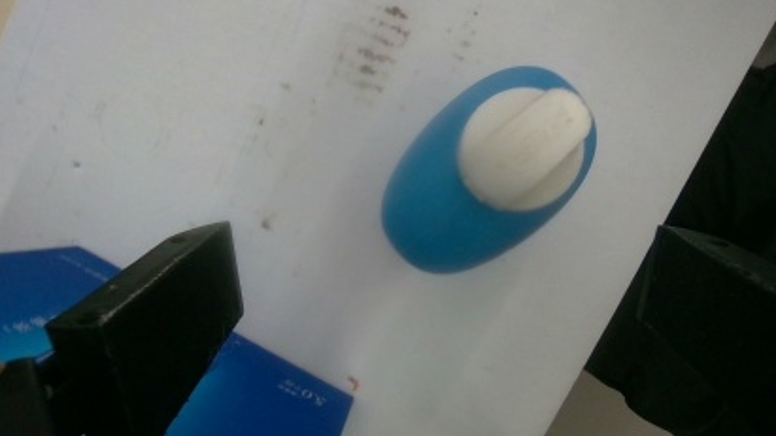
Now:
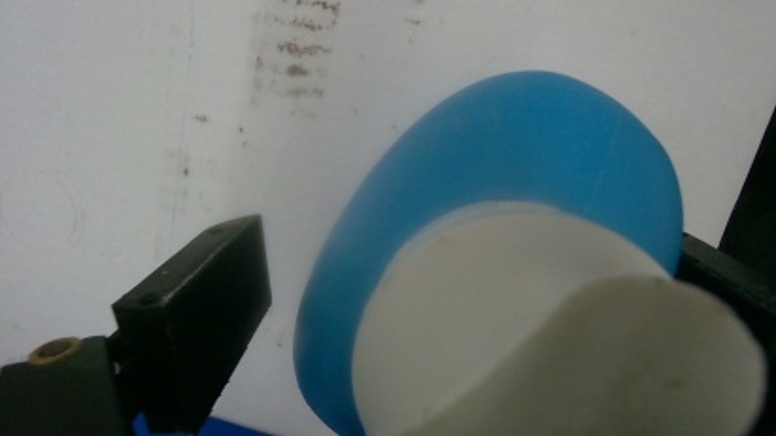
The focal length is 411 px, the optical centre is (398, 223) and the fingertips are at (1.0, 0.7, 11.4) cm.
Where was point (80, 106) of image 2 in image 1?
[194, 55]
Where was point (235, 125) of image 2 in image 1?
[309, 97]
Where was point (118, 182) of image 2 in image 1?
[204, 117]
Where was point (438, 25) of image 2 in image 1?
[475, 64]
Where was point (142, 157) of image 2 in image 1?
[230, 103]
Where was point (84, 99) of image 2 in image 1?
[199, 50]
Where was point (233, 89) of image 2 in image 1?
[315, 71]
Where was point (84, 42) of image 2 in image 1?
[214, 11]
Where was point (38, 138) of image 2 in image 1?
[153, 70]
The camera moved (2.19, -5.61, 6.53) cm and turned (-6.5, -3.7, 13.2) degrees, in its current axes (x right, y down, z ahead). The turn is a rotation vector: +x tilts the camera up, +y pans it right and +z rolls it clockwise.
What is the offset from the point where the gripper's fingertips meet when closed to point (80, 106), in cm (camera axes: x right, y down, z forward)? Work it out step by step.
Match in image 1: (194, 55)
Lens distortion: small
With the camera's turn undone = (194, 55) rotated by (6.5, 3.7, -13.2) degrees = (179, 55)
Shift in x = 179 − 80 = 99 px
Pixels from centre = 179 − 398 = -219 px
Depth = (focal length × move right − pixels from centre × move ahead) / shift = (411 × 2.19 − (-219) × 6.53) / 99 = (900.09 − (-1430.07)) / 99 = 2330.16 / 99 = 23.5 cm
Right of the camera ≈ -18.4 cm
Down from the camera ≈ -6.7 cm
From the fingertips = (right, down, depth) − fingertips = (-18.4, -6.7, 23.5) − (1.0, 0.7, 11.4) = (-19.4, -7.4, 12.1) cm
Between the fingers? no
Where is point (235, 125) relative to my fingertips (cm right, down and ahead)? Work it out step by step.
Match in image 1: (309, 97)
Lens distortion: small
With the camera's turn undone = (309, 97) rotated by (6.5, 3.7, -13.2) degrees = (301, 68)
Shift in x = 301 − 235 = 66 px
Pixels from centre = 301 − 398 = -97 px
Depth = (focal length × move right − pixels from centre × move ahead) / shift = (411 × 2.19 − (-97) × 6.53) / 66 = (900.09 − (-633.41)) / 66 = 1533.5 / 66 = 23.2 cm
Right of the camera = (x − centre x) × depth / focal length = (235 − 398) × 23.2 / 411 = -9.2 cm
Down from the camera = (y − centre y) × depth / focal length = (125 − 223) × 23.2 / 411 = -5.5 cm
From the fingertips = (right, down, depth) − fingertips = (-9.2, -5.5, 23.2) − (1.0, 0.7, 11.4) = (-10.2, -6.2, 11.8) cm
Between the fingers? no
